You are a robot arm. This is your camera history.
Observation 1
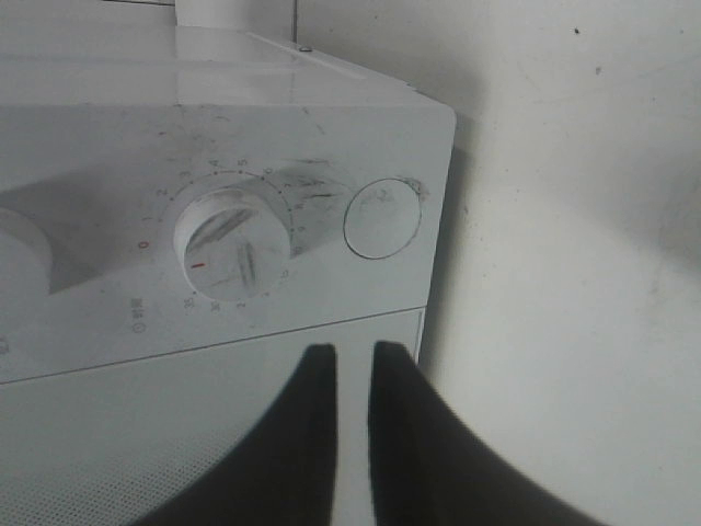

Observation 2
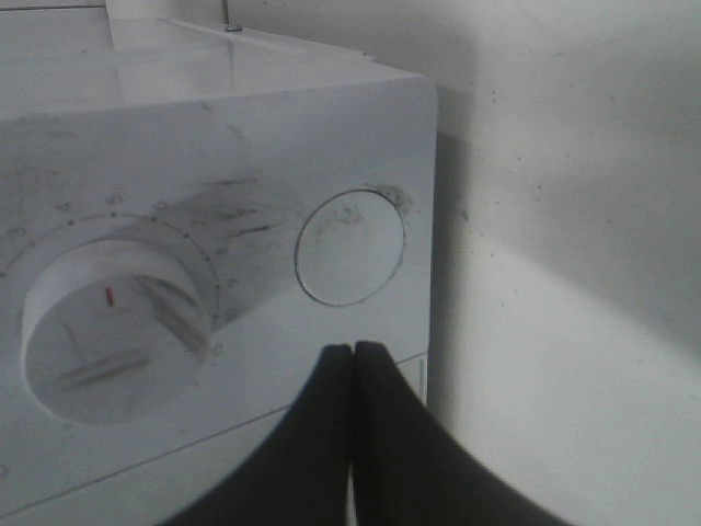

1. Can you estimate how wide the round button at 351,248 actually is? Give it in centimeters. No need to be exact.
4 cm.
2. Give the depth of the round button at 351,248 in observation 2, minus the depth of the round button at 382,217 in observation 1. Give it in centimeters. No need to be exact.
-7 cm.
